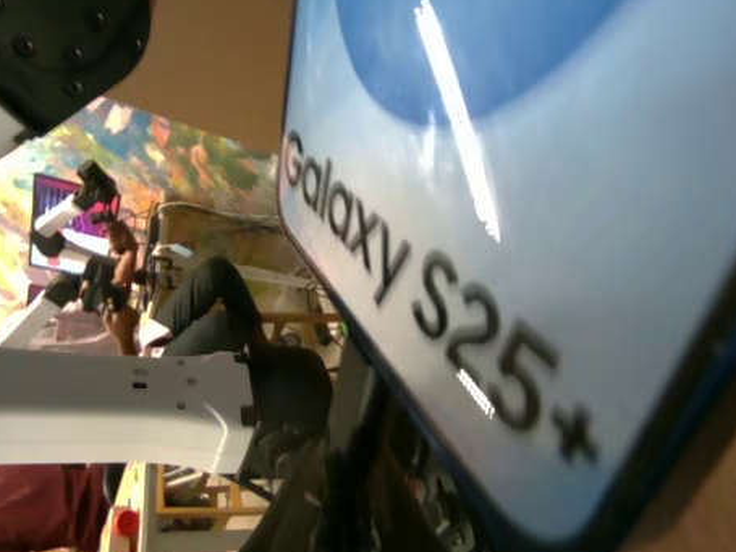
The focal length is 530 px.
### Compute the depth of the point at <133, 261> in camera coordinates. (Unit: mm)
Approximately 2022 mm.

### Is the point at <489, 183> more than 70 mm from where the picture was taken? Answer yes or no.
No.

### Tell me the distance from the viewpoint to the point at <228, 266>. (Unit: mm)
Approximately 1764 mm.

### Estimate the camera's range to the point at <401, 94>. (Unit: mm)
Approximately 55 mm.

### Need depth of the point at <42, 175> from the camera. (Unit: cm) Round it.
Approximately 221 cm.

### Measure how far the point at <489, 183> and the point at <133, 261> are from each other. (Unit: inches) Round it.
Approximately 86 in.

